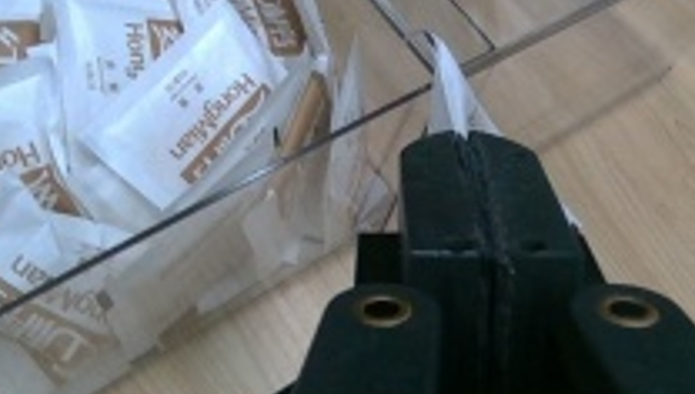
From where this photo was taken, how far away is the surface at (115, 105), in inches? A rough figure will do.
9
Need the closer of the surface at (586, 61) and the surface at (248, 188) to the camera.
surface at (248, 188)
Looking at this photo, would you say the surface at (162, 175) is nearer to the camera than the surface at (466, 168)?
No
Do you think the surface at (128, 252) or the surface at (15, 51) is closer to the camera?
surface at (128, 252)
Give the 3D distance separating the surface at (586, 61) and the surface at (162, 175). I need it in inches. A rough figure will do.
6
